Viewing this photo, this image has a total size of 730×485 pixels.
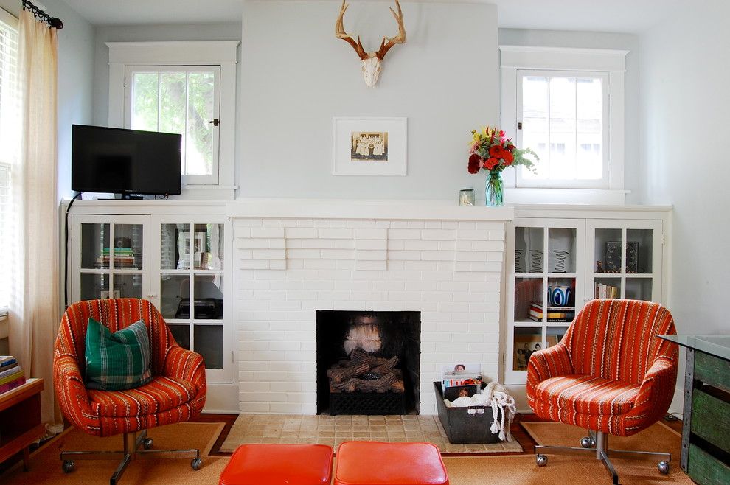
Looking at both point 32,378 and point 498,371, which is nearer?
point 32,378

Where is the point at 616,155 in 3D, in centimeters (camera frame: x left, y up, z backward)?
(-192, 67, -368)

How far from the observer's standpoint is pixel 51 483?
235 cm

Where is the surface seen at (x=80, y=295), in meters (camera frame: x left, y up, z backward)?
(1.95, -0.36, -3.29)

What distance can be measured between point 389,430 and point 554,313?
141 cm

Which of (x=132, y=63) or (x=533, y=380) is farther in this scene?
(x=132, y=63)

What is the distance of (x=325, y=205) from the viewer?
3.09 m

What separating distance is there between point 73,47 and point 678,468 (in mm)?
4564

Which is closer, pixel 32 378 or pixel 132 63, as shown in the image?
pixel 32 378

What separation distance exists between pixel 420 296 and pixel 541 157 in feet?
4.87

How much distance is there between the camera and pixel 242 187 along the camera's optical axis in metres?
3.25

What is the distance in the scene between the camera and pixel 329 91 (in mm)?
3246

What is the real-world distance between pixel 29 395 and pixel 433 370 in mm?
2291

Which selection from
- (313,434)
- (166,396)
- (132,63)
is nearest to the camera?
(166,396)

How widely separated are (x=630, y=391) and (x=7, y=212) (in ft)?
11.5

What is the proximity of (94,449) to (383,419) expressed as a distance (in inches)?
66.6

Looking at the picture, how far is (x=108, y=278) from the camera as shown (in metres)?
3.30

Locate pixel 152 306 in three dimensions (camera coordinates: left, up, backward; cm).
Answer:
(126, -38, -284)

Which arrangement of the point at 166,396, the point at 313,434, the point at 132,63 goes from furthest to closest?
the point at 132,63
the point at 313,434
the point at 166,396

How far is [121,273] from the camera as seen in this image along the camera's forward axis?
3279 mm

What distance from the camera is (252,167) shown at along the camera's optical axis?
324cm

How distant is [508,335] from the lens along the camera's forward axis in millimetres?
3350

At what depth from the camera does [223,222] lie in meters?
3.27
